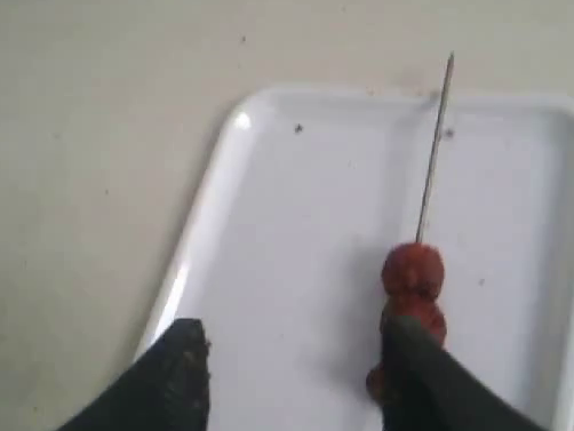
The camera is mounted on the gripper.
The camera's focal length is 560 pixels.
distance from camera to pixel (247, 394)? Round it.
26cm or so.
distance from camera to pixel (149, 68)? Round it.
38cm or so.
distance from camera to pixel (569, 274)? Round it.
23cm or so.
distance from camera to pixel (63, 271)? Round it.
34cm or so.
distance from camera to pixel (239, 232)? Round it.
30cm or so.
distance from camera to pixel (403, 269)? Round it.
23cm or so.
